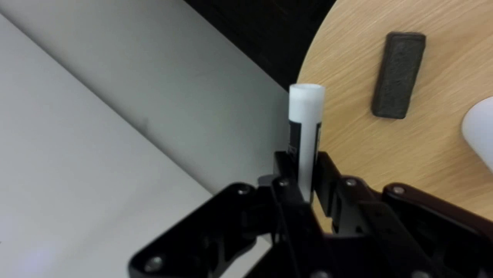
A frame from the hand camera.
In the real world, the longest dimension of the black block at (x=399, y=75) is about one hundred twenty-nine millimetres.
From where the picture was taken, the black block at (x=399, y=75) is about four hundred twenty-five millimetres away.
